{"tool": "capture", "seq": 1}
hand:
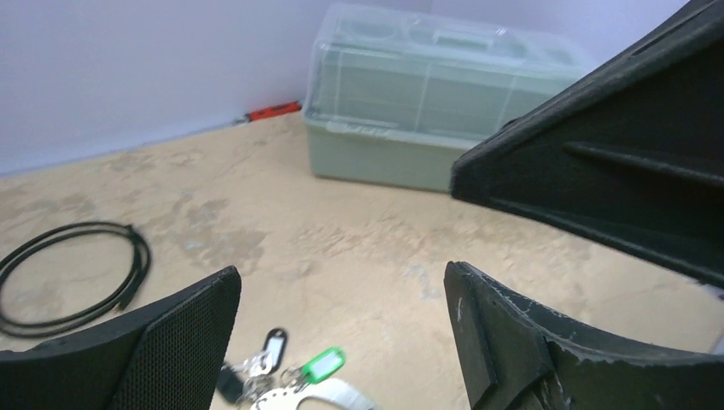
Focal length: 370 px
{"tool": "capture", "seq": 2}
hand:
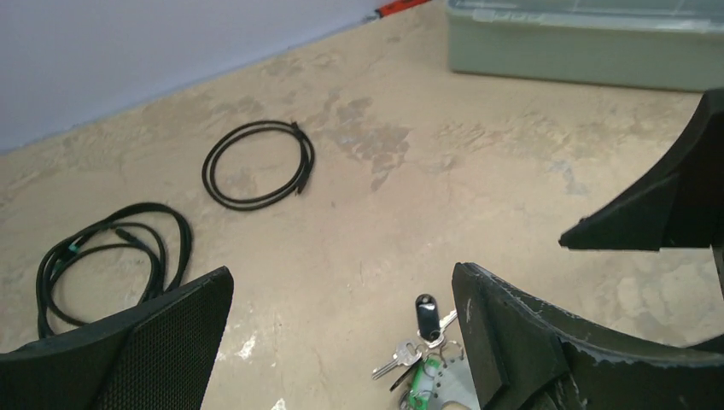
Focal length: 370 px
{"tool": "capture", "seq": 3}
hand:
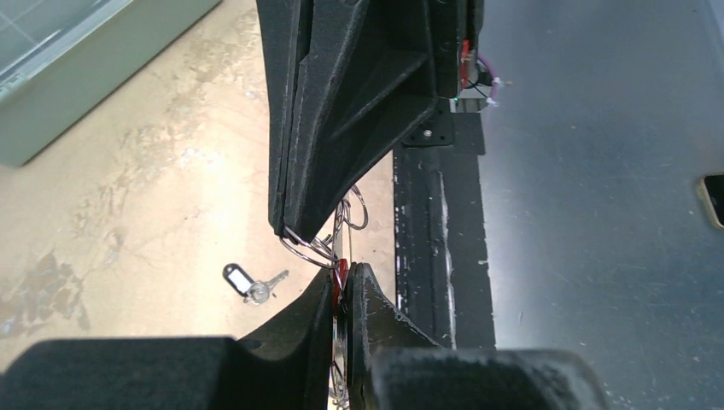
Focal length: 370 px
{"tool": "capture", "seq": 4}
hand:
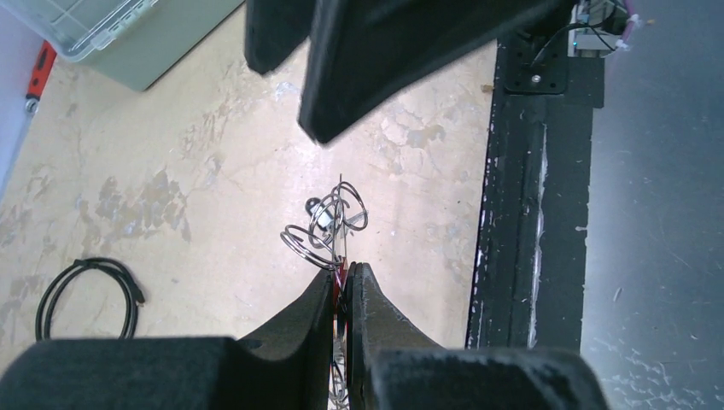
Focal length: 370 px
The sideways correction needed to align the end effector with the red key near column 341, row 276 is 0.2 centimetres to the left.
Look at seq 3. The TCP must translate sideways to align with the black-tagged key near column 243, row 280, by 14.2 centimetres to the left.
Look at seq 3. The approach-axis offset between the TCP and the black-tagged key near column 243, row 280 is 15.0 centimetres.
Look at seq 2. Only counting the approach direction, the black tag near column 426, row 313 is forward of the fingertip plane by 9.3 centimetres.
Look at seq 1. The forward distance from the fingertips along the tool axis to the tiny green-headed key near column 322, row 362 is 5.1 centimetres.
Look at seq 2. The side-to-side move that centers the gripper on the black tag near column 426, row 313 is 7.0 centimetres to the right.
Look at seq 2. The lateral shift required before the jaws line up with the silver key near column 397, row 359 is 3.8 centimetres to the right.
